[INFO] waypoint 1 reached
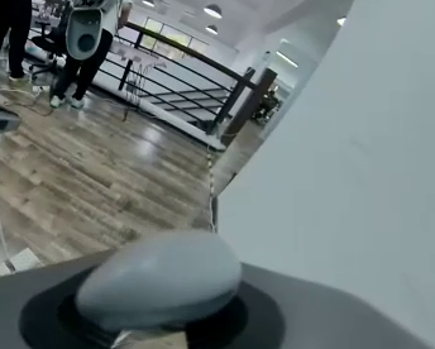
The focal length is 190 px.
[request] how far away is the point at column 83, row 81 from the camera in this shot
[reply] 143 centimeters
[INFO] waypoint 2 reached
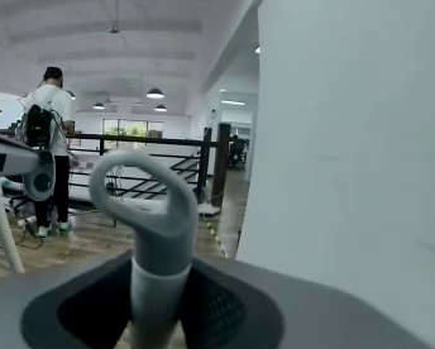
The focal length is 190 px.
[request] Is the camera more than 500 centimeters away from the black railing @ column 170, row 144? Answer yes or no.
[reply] no
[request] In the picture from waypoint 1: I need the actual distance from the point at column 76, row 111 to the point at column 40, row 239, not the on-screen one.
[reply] 139 centimeters
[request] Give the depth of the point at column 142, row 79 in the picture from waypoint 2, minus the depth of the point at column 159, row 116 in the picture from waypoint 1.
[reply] 192 centimeters
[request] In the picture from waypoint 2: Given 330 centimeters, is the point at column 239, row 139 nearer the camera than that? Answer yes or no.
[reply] no
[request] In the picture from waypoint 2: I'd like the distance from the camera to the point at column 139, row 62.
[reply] 409 centimeters
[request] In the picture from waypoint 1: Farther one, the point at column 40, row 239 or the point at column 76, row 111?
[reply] the point at column 76, row 111
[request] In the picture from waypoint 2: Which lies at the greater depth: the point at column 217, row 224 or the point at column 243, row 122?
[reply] the point at column 243, row 122
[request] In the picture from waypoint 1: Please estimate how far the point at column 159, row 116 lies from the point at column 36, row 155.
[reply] 169 centimeters
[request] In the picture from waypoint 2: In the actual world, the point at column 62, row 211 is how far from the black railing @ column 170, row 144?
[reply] 151 centimeters
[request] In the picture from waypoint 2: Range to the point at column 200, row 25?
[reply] 356 centimeters
